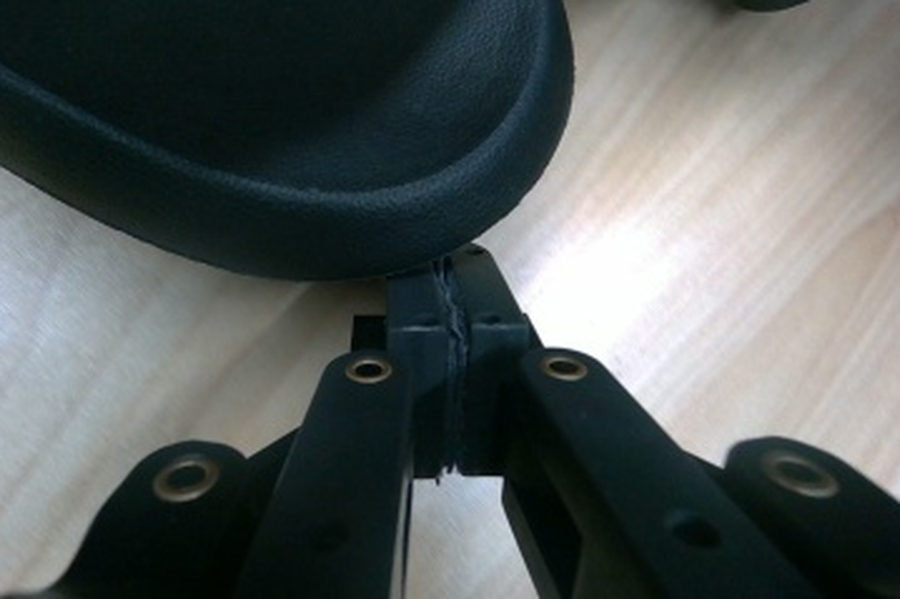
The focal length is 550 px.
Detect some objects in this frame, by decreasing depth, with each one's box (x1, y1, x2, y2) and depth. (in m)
1. black plastic part: [236, 351, 414, 599]; 0.058 m
2. black plastic part: [509, 351, 817, 596]; 0.057 m

